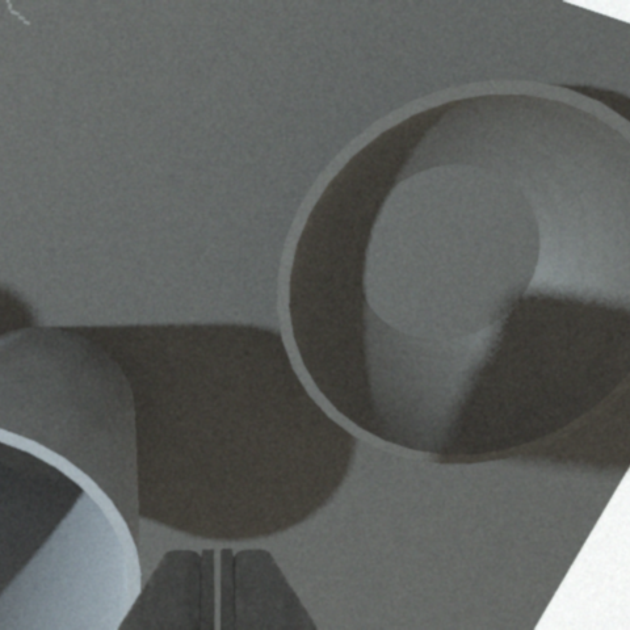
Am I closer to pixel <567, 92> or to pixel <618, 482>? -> Pixel <567, 92>.
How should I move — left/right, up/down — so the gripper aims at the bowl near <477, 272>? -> Right: 3.0 inches / up: 0.6 inches.
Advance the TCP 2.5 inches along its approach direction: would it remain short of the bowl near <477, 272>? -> Yes.
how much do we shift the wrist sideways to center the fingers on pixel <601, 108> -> Right: 3.5 inches.
